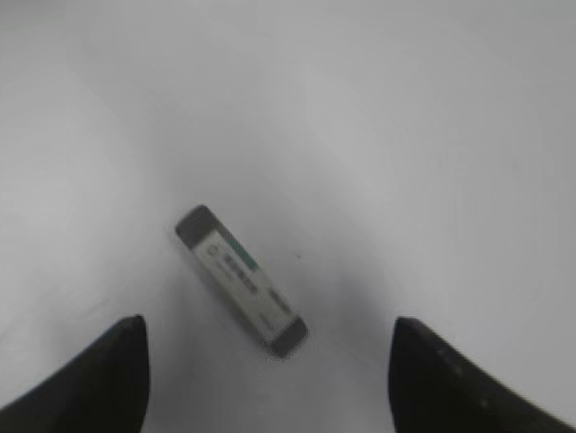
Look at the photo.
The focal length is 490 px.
The lateral offset of the eraser near (242,280) from the gripper fingertips is 0.9 cm to the left.
The eraser near (242,280) lies at roughly 18.3 cm from the camera.
